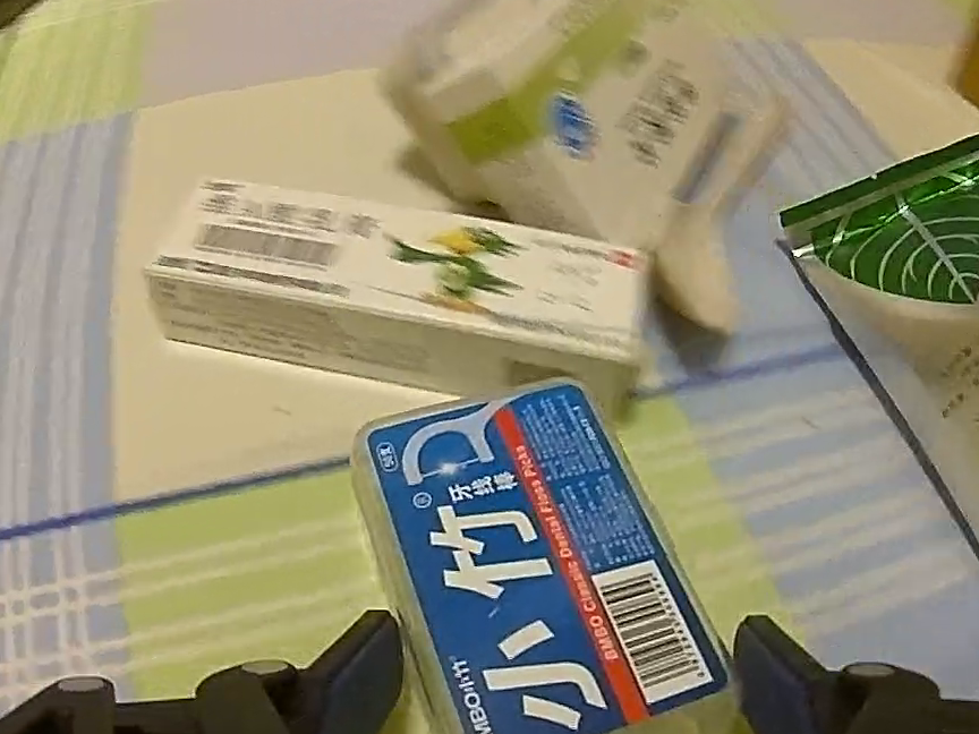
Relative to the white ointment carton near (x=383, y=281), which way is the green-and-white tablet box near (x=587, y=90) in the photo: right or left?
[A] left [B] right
B
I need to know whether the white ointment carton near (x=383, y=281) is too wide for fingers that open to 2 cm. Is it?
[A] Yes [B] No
A
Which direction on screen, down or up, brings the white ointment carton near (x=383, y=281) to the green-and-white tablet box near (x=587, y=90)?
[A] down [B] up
B
